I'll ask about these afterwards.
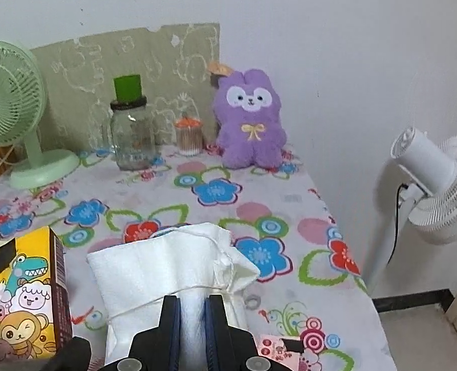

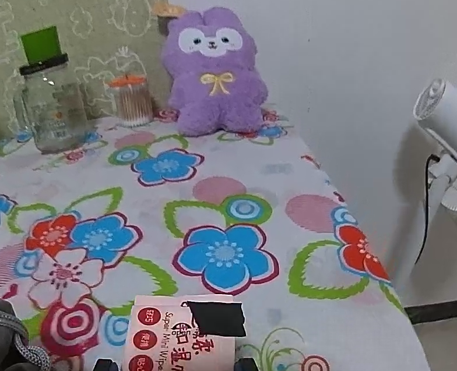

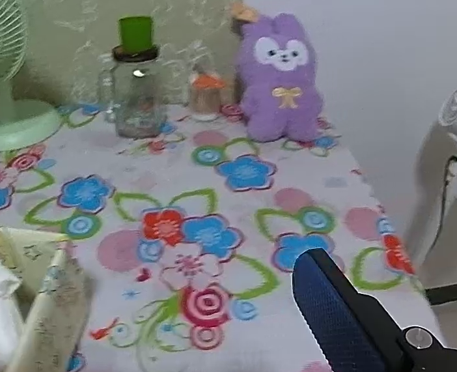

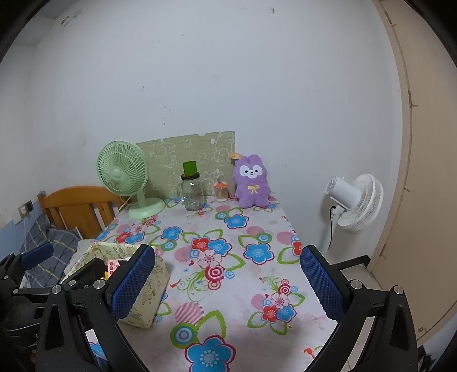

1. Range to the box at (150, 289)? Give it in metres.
approximately 0.284 m
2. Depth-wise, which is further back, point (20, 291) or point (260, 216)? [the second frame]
point (260, 216)
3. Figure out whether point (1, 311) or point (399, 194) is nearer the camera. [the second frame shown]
point (1, 311)
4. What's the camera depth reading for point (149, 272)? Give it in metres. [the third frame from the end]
approximately 0.264 m
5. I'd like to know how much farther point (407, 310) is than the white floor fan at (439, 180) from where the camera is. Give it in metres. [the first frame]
approximately 0.547 m
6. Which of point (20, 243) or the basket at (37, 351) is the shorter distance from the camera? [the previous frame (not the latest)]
the basket at (37, 351)
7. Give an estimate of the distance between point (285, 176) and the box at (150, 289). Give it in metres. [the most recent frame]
approximately 0.712 m
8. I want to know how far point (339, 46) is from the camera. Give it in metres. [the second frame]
approximately 0.609 m
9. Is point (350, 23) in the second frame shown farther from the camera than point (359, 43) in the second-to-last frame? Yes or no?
no
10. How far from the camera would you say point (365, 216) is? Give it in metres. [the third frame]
approximately 0.501 m
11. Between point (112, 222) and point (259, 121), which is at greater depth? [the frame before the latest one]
point (259, 121)
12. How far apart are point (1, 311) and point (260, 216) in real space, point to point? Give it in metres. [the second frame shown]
approximately 0.237 m
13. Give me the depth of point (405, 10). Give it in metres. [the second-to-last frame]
approximately 0.690 m
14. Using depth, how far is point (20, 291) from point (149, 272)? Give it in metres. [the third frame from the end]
approximately 0.109 m
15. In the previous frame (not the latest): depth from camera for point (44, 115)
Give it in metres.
approximately 0.634 m
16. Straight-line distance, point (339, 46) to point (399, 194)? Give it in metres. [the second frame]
approximately 0.367 m
